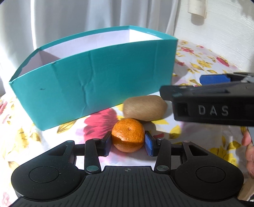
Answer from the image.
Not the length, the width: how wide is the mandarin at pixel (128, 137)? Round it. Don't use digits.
Four centimetres
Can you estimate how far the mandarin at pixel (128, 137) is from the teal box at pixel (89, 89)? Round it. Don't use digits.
Nine centimetres
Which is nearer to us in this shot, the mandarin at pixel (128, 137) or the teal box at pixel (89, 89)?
The mandarin
